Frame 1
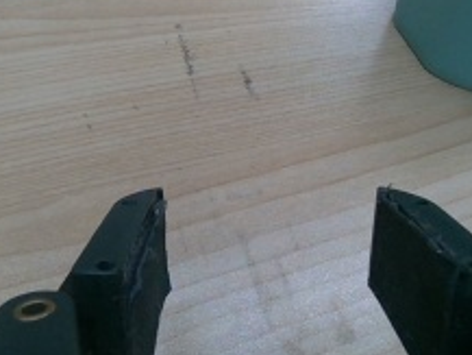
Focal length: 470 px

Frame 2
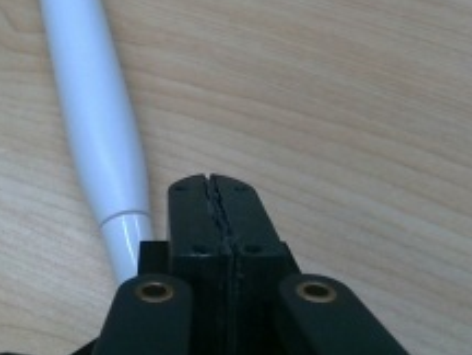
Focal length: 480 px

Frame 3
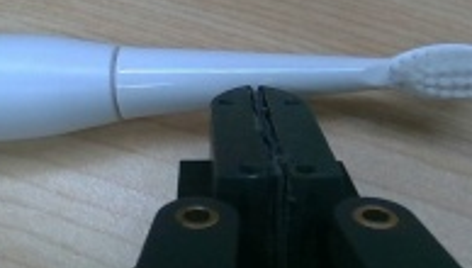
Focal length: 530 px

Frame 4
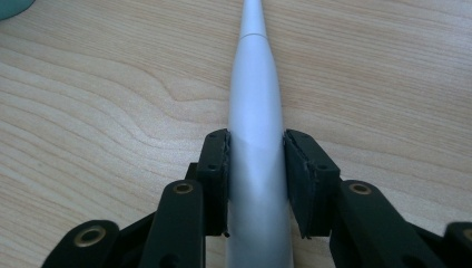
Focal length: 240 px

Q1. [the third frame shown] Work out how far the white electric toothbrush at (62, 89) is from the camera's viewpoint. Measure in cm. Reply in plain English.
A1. 11.3 centimetres from the camera.

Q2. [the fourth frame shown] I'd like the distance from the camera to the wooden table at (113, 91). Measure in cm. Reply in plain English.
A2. 14.3 centimetres, roughly.

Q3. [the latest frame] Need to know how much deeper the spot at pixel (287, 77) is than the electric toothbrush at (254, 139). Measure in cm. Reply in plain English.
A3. Roughly 4.4 centimetres.

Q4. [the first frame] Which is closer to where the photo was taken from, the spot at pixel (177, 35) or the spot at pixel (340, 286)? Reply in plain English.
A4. The spot at pixel (340, 286) is nearer the lens.

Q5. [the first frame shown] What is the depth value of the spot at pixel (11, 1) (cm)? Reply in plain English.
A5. It's 20.6 centimetres away.

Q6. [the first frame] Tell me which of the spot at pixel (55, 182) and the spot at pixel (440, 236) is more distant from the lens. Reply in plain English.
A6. The farther one is the spot at pixel (55, 182).

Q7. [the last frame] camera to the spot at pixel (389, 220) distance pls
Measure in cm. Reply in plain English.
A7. Estimated at 5.6 centimetres.

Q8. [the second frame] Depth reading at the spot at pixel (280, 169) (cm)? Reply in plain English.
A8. 17.0 centimetres from the camera.

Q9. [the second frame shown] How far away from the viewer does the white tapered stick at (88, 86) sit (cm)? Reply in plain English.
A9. 16.5 centimetres or so.

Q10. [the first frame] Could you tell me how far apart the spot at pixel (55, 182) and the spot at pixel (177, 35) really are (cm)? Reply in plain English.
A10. My estimate is 8.1 centimetres.

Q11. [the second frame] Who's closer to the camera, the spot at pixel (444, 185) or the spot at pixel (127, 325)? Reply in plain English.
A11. The nearer one is the spot at pixel (127, 325).

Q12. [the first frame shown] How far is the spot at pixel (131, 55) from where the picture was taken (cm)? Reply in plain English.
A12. I'd estimate 19.3 centimetres.

